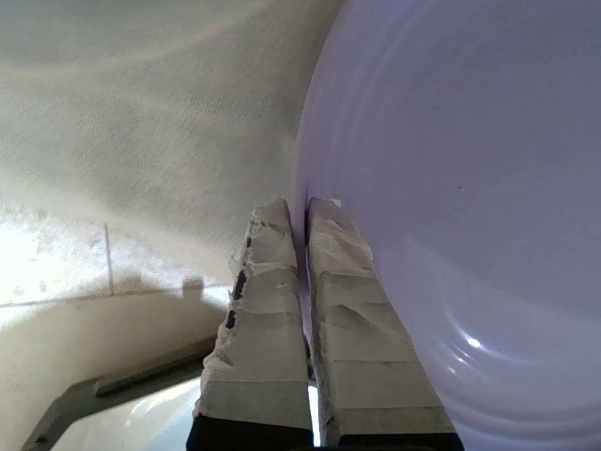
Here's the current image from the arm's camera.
- Which of these is closer to the viewer: the point at (x=166, y=376) or the point at (x=172, y=305)?
1: the point at (x=166, y=376) 2: the point at (x=172, y=305)
- 1: the point at (x=166, y=376)
- I need to know: is the point at (x=85, y=207) over 0.3 m from the camera?
1: Yes 2: No
- 1: Yes
- How much distance separates the camera from the point at (x=420, y=248)?
1: 0.180 m 2: 0.099 m
- 1: 0.180 m
- What's the camera's distance to the point at (x=80, y=357)?
1: 1.738 m 2: 0.564 m 3: 0.321 m 4: 0.990 m
- 2: 0.564 m
- Give the 3D distance separating the point at (x=87, y=344) and the point at (x=147, y=271).
1: 0.060 m 2: 0.015 m 3: 0.118 m 4: 0.030 m
- 3: 0.118 m
- In three-dimensional space, how far apart are the point at (x=166, y=376) and the point at (x=85, y=207)?
1: 0.192 m 2: 0.279 m
- 2: 0.279 m
- At what distance from the camera does the point at (x=87, y=344) appear?
1: 0.153 m 2: 0.294 m 3: 1.088 m 4: 0.566 m
- 4: 0.566 m
- Depth estimate for the point at (x=147, y=271), please.
1: 0.267 m 2: 0.056 m 3: 0.581 m 4: 0.122 m
- 3: 0.581 m
